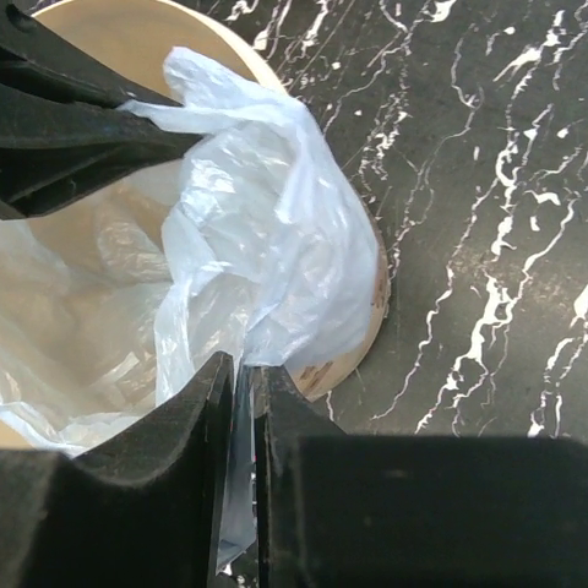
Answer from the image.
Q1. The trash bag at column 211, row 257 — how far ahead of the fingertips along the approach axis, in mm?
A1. Estimated 39mm.

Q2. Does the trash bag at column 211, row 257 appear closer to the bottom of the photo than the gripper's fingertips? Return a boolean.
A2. False.

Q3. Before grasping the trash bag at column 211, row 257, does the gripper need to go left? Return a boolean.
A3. True

